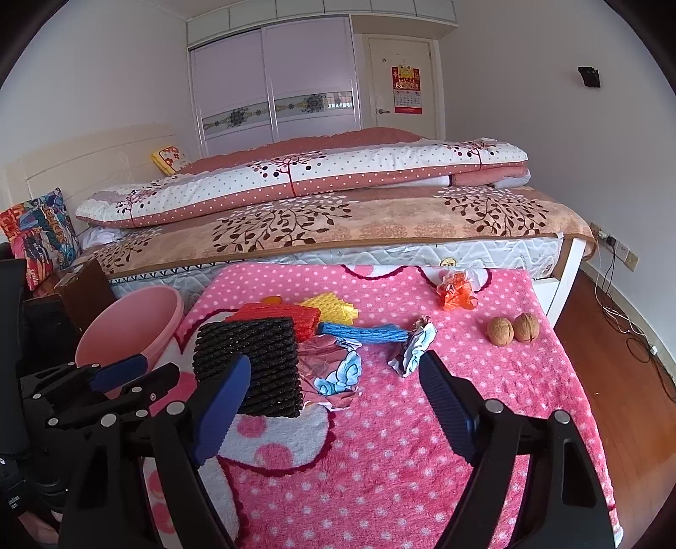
depth from camera for point (412, 280)
In centimeters, please.
37.0
Which lies at a shorter distance from the camera: point (192, 441) or point (381, 310)?
point (192, 441)
What's the depth to point (391, 94)? In centimeters, please.
256.0
How much farther from the camera is point (126, 283) than point (484, 384)? In centimeters, please.
37.2
Quick one: depth of point (417, 342)? In centimeters, please.
24.6
What's the spatial distance between point (381, 310) and point (126, 283)? In centimeters, please.
72.8
